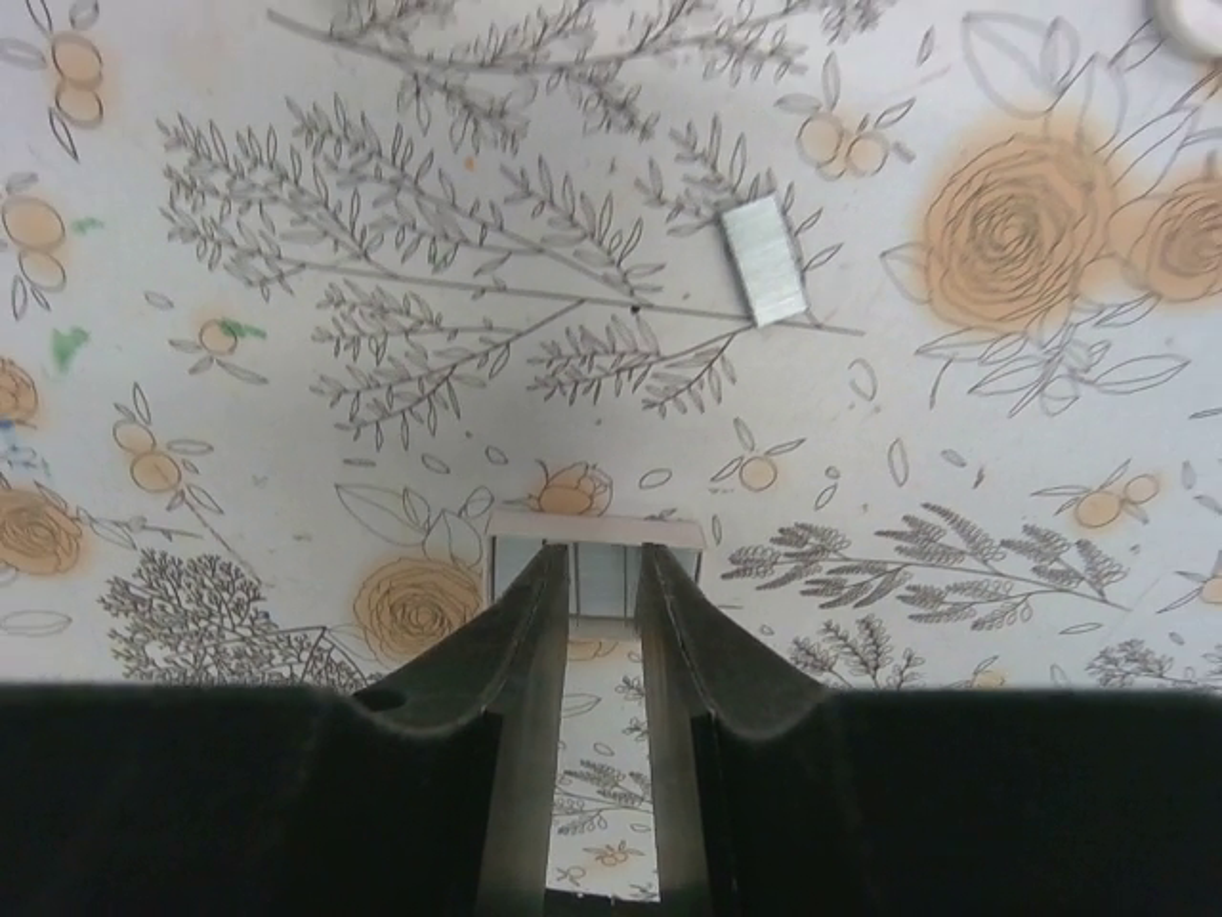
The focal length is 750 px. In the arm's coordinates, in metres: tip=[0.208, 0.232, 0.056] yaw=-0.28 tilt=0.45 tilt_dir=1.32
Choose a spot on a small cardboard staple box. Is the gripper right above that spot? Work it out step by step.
Small cardboard staple box: at (604, 543)
Spot straight below the gripper: (609, 475)
Gap right in the image ≈ -0.001 m
Gap up in the image ≈ -0.021 m
Image right, in the arm's axes = (cos(yaw), sin(yaw)) = (cos(-0.28), sin(-0.28)) = (0.961, -0.276)
Image up, in the arm's axes = (-sin(yaw), cos(yaw)) = (0.276, 0.961)
Move = gap right × image right + gap up × image up = -0.001 × (0.961, -0.276) + (-0.021) × (0.276, 0.961) = (-0.007, -0.020) m
Goal = tip + move = (0.208, 0.232) + (-0.007, -0.020) = (0.201, 0.212) m
Distance to move = √((-0.007)² + (-0.020)²) = 0.021 m
Lined up (within 0.02 m)? 0.021 ≥ 0.02, so no
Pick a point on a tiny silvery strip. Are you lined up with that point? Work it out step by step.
Tiny silvery strip: at (757, 234)
Spot straight below the gripper: (609, 475)
Gap right in the image ≈ 0.031 m
Gap up in the image ≈ 0.059 m
Image right, in the arm's axes = (cos(yaw), sin(yaw)) = (cos(-0.28), sin(-0.28)) = (0.961, -0.276)
Image up, in the arm's axes = (-sin(yaw), cos(yaw)) = (0.276, 0.961)
Move = gap right × image right + gap up × image up = 0.031 × (0.961, -0.276) + 0.059 × (0.276, 0.961) = (0.046, 0.048) m
Goal = tip + move = (0.208, 0.232) + (0.046, 0.048) = (0.254, 0.280) m
Distance to move = √(0.046² + 0.048²) = 0.066 m
Lined up (within 0.02 m)? 0.066 ≥ 0.02, so no
